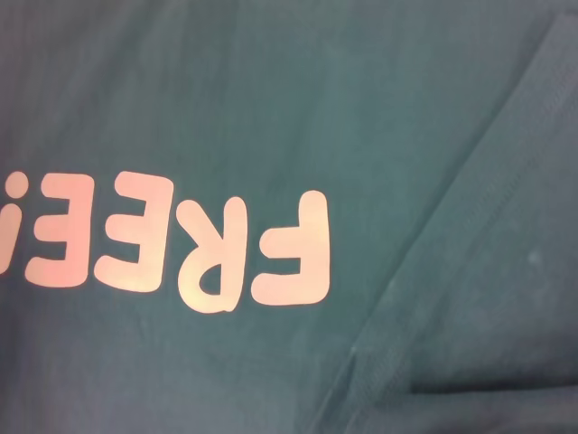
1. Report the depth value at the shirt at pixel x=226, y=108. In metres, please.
about 0.255 m
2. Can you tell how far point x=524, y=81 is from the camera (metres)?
about 0.217 m
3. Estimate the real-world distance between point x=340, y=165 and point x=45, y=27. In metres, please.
about 0.180 m
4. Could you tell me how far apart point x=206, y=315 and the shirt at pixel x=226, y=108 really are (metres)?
about 0.095 m
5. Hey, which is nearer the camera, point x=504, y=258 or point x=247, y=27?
point x=504, y=258
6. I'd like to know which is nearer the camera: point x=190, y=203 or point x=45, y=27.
point x=190, y=203
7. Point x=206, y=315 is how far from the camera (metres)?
about 0.244 m
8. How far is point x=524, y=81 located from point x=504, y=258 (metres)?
about 0.070 m
